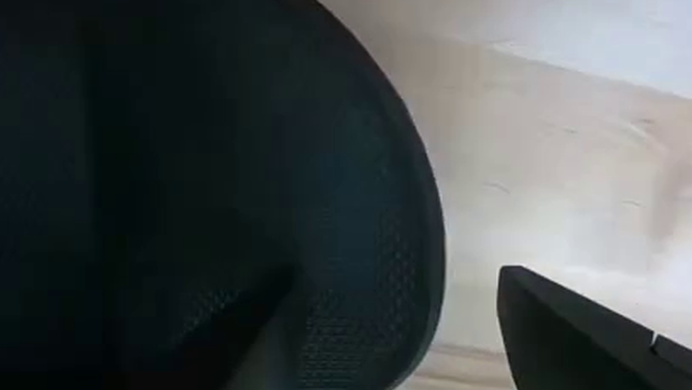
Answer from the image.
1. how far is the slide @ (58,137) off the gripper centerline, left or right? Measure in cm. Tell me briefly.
From here, 5.6cm left.
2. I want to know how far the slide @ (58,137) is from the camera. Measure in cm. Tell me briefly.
It's 8.5cm away.
